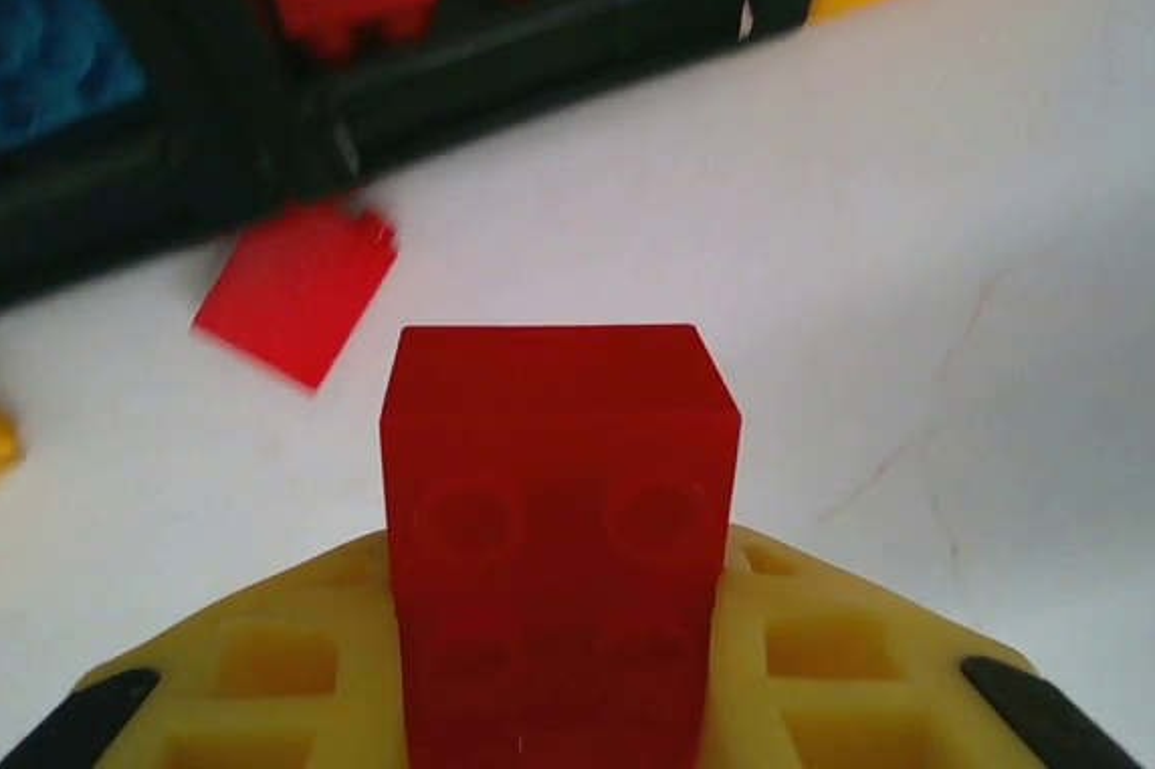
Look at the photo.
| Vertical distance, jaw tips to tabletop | 0.109 meters. |
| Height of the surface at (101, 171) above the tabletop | 0.044 meters. |
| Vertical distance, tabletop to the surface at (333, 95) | 0.045 meters. |
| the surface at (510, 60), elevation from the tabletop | 0.040 meters. |
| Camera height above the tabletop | 0.199 meters. |
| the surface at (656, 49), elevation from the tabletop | 0.033 meters. |
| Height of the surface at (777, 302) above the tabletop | 0.000 meters. |
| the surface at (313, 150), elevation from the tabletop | 0.042 meters. |
